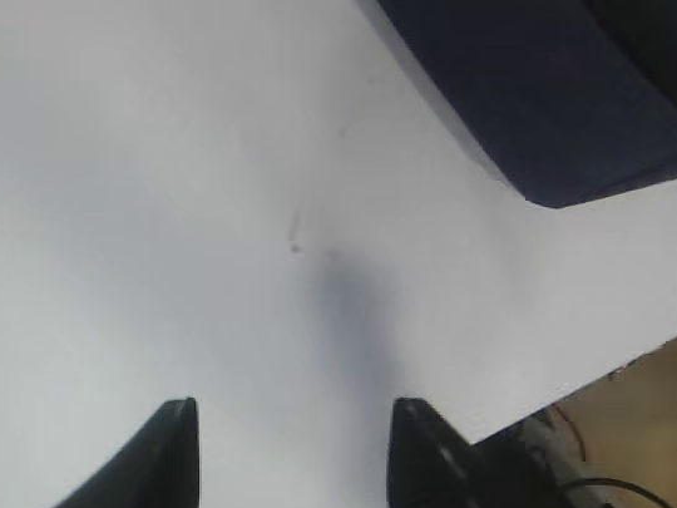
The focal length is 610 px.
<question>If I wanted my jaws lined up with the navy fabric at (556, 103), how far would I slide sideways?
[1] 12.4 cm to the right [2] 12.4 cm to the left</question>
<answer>[1]</answer>
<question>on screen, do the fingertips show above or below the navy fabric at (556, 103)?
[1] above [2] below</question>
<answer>[2]</answer>
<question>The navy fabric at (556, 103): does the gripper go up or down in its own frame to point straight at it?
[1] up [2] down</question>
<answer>[1]</answer>
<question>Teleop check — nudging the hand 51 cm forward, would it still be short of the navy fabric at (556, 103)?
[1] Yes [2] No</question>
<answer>[2]</answer>
